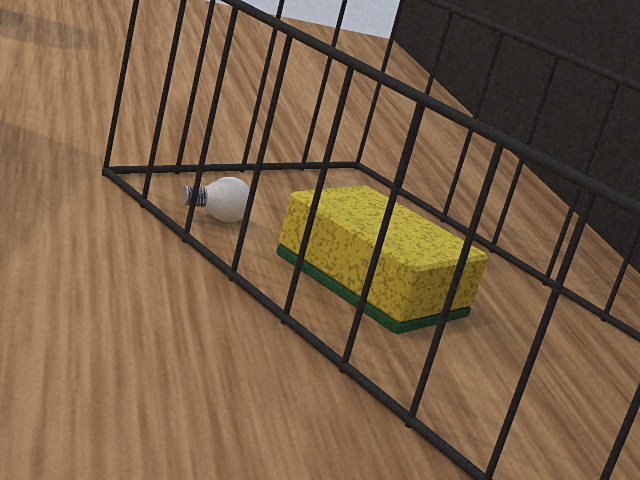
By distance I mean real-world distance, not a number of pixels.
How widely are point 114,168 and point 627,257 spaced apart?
1.002ft

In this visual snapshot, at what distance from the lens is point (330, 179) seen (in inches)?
29.19

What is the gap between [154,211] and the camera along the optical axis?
1.968 ft

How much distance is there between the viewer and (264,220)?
640mm

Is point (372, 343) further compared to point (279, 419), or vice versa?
point (372, 343)

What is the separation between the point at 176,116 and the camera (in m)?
0.787

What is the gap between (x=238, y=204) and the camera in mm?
609

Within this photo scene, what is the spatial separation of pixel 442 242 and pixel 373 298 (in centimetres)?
5.2

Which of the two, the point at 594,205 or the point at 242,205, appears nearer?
the point at 242,205

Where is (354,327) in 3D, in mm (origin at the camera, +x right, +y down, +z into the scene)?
(16, 39, 482)

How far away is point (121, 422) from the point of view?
0.411 m

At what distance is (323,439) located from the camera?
0.435 metres

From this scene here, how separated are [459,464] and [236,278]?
0.164 meters

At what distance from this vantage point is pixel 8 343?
0.443 m

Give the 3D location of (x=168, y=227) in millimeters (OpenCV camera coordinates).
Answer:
(-84, -7, 591)

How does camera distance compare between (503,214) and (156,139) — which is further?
(503,214)

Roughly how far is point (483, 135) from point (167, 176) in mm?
297
